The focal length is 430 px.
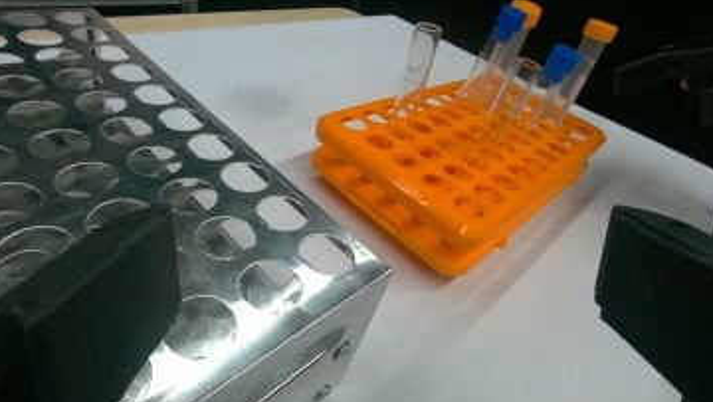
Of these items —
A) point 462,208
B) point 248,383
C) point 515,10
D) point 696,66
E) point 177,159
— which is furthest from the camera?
point 696,66

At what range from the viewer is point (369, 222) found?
0.275m

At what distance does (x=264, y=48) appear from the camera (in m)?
0.457

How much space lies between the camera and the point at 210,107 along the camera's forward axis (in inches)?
13.26

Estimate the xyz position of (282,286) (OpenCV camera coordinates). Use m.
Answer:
(-0.022, 0.025, 0.129)

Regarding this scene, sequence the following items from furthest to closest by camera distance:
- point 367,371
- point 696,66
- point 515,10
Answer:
point 696,66
point 515,10
point 367,371

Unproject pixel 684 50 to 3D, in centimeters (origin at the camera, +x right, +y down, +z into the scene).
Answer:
(26.7, -12.3, 35.0)

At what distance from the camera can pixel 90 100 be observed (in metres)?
0.178

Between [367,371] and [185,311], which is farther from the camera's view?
[367,371]

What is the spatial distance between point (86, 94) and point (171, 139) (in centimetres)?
4.8

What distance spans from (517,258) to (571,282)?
1.43 inches

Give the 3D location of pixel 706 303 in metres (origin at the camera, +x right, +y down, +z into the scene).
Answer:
(0.054, 0.016, 0.067)

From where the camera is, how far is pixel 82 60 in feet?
0.659

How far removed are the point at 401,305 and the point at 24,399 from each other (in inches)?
7.63

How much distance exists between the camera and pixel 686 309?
7.0 cm

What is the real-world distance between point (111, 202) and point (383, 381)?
5.30 inches

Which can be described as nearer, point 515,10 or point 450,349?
point 450,349

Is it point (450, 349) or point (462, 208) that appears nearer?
point (450, 349)

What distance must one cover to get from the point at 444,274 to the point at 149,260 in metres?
0.209

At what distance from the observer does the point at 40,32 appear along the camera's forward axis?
211 mm

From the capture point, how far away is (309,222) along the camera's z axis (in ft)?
0.505

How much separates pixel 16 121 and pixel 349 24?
505 millimetres

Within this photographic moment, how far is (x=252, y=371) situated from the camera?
0.364 ft
